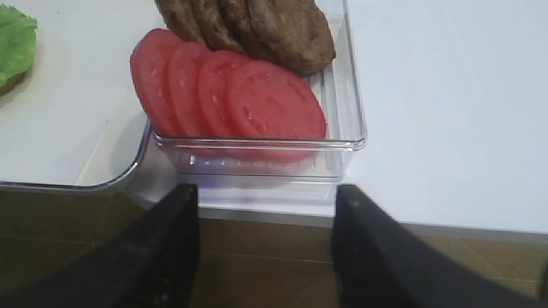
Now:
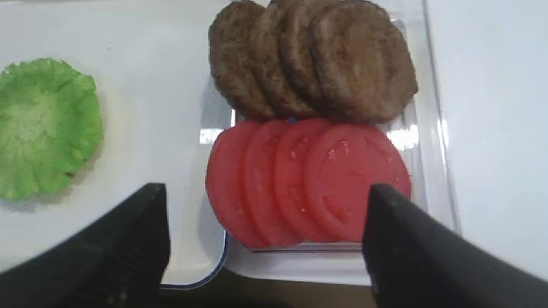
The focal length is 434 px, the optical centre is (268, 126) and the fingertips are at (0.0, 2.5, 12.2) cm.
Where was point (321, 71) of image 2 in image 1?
[252, 8]
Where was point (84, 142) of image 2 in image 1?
[11, 66]
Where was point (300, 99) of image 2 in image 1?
[231, 37]
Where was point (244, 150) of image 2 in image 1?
[172, 50]
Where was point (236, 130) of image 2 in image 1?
[167, 36]
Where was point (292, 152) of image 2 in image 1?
[218, 70]
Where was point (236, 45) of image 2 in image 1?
out of view
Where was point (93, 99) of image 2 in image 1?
[32, 35]
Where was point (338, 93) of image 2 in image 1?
[265, 25]
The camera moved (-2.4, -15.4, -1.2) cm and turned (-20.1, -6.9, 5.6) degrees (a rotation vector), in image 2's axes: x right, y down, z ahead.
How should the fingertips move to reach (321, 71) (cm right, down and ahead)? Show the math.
In image 1: (252, 8)
Lens distortion: small
Corrected for the turn = (252, 8) rotated by (20.1, 6.9, -5.6) degrees = (285, -182)
Parallax in y = -182 − 71 = -253 px
Pixels from centre = -182 − 126 = -308 px
Depth = (focal length × move down − pixels from centre × move ahead) / parallax = (434 × (-15.4) − (-308) × (-1.2)) / (-253) = (-6683.6 − 369.6) / (-253) = -7053.2 / (-253) = 27.9 cm
Right of the camera = (x − centre x) × depth / focal length = (321 − 268) × 27.9 / 434 = 3.4 cm
Down from the camera = (y − centre y) × depth / focal length = (71 − 126) × 27.9 / 434 = -3.5 cm
From the fingertips = (right, down, depth) − fingertips = (3.4, -3.5, 27.9) − (0.0, 2.5, 12.2) = (3.4, -6.0, 15.7) cm
Between the fingers? no
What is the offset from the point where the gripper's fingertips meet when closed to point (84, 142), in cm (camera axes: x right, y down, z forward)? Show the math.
In image 1: (11, 66)
Lens distortion: small
Corrected for the turn = (11, 66) rotated by (20.1, 6.9, -5.6) degrees = (43, -69)
Parallax in y = -69 − 142 = -211 px
Pixels from centre = -69 − 126 = -195 px
Depth = (focal length × move down − pixels from centre × move ahead) / parallax = (434 × (-15.4) − (-195) × (-1.2)) / (-211) = (-6683.6 − 234) / (-211) = -6917.6 / (-211) = 32.8 cm
Right of the camera ≈ -13.7 cm
Down from the camera ≈ 1.2 cm
From the fingertips = (right, down, depth) − fingertips = (-13.7, 1.2, 32.8) − (0.0, 2.5, 12.2) = (-13.7, -1.3, 20.6) cm
Between the fingers? no
